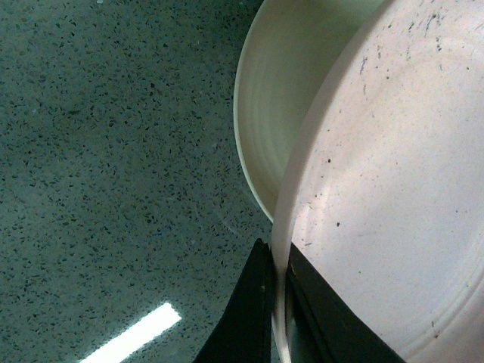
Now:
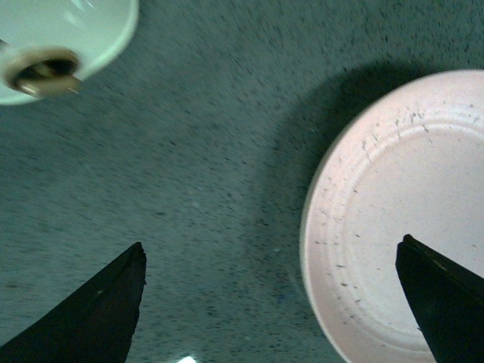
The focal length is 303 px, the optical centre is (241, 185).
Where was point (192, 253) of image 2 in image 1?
[118, 157]
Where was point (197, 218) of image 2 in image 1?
[118, 117]
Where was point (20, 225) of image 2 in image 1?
out of view
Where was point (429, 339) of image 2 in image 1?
on the gripper
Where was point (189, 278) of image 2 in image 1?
[118, 186]
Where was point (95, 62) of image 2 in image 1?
out of view
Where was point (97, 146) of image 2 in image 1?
out of view
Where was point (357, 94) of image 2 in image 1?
out of view
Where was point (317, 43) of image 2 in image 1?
out of view
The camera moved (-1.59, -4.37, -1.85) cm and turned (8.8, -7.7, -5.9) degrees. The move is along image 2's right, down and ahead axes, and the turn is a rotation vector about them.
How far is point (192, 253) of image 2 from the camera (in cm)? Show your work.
Match in image 1: (118, 157)
Lens distortion: small
With the camera's turn undone = (118, 157) rotated by (-8.8, 7.7, 5.9) degrees = (165, 194)
Parallax in y = 194 - 253 = -59 px
Pixels from centre = 194 - 185 = 9 px
Depth = (focal length * move down - pixels from centre * move ahead) / parallax = (303 * (-4.37) - 9 * (-1.85)) / (-59) = (-1324.11 - (-16.65)) / (-59) = -1307.46 / (-59) = 22.2 cm
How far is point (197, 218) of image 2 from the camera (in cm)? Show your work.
Match in image 1: (118, 117)
Lens distortion: small
With the camera's turn undone = (118, 117) rotated by (-8.8, 7.7, 5.9) degrees = (170, 157)
Parallax in y = 157 - 218 = -61 px
Pixels from centre = 157 - 185 = -28 px
Depth = (focal length * move down - pixels from centre * move ahead) / parallax = (303 * (-4.37) - (-28) * (-1.85)) / (-61) = (-1324.11 - 51.8) / (-61) = -1375.91 / (-61) = 22.6 cm
